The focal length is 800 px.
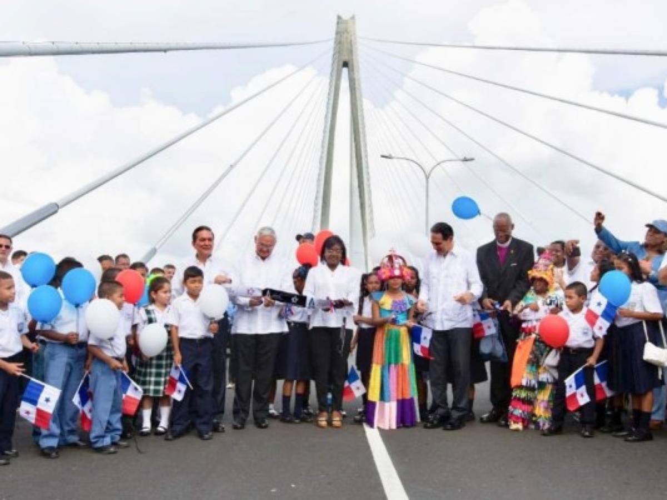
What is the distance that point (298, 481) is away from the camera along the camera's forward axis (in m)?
5.00

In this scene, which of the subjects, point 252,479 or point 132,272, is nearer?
point 252,479

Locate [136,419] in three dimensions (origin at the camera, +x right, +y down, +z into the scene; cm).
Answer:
(-185, 160, 748)

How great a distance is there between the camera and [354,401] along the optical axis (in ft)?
31.4

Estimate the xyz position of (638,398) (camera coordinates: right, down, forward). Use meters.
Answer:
(2.59, 1.26, 6.77)

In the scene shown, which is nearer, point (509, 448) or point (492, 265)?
point (509, 448)

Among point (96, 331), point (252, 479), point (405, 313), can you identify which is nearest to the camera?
point (252, 479)

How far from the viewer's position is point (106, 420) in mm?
6207

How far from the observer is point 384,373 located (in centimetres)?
733

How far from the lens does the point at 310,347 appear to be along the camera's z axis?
7.46m

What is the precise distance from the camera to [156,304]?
6.98 m

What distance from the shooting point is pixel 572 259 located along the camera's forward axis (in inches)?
360

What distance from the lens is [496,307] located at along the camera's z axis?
754 cm

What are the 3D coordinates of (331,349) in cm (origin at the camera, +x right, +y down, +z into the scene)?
(-2, 93, 743)

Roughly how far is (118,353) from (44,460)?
0.98 m

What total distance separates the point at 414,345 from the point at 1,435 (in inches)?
145

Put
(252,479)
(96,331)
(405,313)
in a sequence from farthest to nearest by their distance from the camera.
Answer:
(405,313) → (96,331) → (252,479)

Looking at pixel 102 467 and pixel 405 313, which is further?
pixel 405 313

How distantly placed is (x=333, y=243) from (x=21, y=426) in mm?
3411

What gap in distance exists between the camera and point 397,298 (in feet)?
24.3

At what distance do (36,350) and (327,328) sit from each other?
2.54 metres

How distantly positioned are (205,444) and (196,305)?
1201 millimetres

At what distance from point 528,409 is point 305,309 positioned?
89.3 inches
